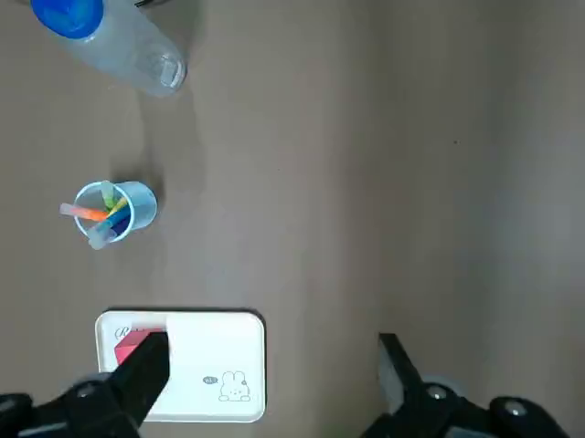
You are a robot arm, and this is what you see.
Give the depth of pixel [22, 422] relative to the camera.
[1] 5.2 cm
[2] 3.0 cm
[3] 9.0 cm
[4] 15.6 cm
3
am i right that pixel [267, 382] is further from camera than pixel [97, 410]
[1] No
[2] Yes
2
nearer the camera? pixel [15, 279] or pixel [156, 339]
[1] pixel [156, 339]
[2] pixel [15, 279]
1
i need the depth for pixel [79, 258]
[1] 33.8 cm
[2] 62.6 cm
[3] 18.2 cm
2
